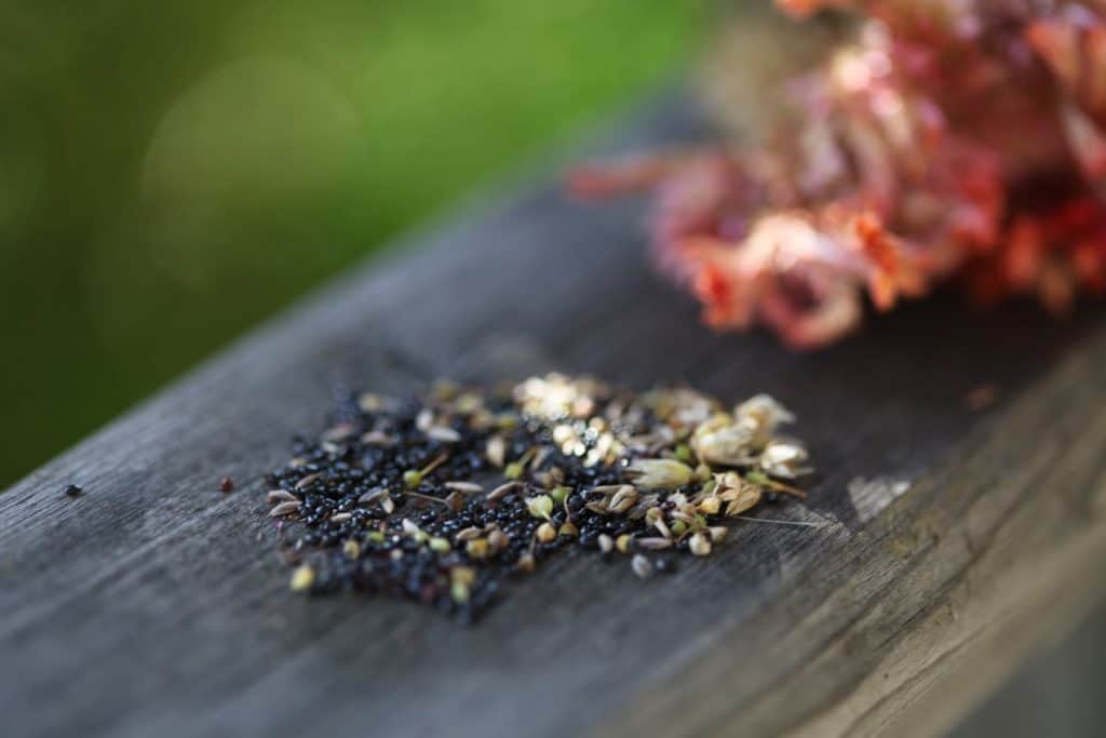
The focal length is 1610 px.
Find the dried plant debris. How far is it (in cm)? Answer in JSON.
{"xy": [522, 485], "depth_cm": 17.2}
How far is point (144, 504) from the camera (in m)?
0.17
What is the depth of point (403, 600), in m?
0.15
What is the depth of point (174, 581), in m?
0.16
